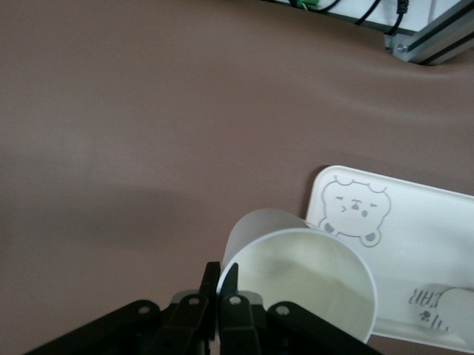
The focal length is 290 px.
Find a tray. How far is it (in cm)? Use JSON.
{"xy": [410, 229], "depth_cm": 40.9}
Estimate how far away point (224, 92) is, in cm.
39.2
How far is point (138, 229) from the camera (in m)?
0.385
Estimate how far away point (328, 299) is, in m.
0.176
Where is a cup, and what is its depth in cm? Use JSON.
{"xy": [292, 262], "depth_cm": 21.1}
